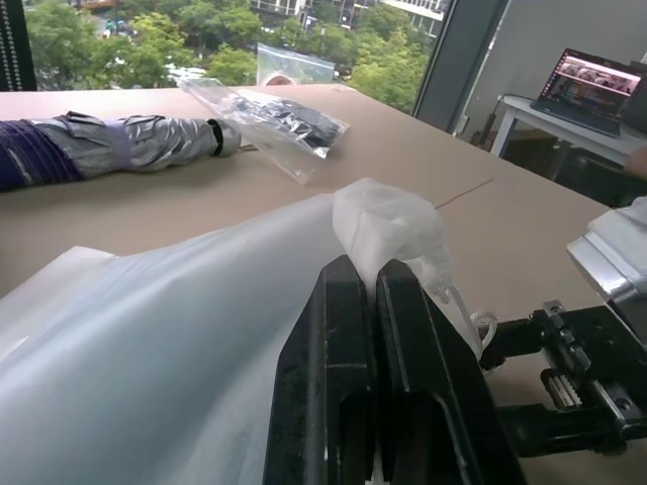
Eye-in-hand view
The depth offset of the surface at [188, 104] relative to the bunched fabric @ [389, 225] is 428 mm.
The surface at [585, 351] and the bunched fabric @ [389, 225] are 136 mm apart.
The range from the camera to the surface at [420, 329] is 65 mm.
Of the surface at [70, 236] and the surface at [585, 351], the one nearer the lens is the surface at [585, 351].
As the crow flies, the surface at [585, 333] to the surface at [617, 223] is 52 mm.
The range from the camera to the surface at [585, 333] is 177 mm.
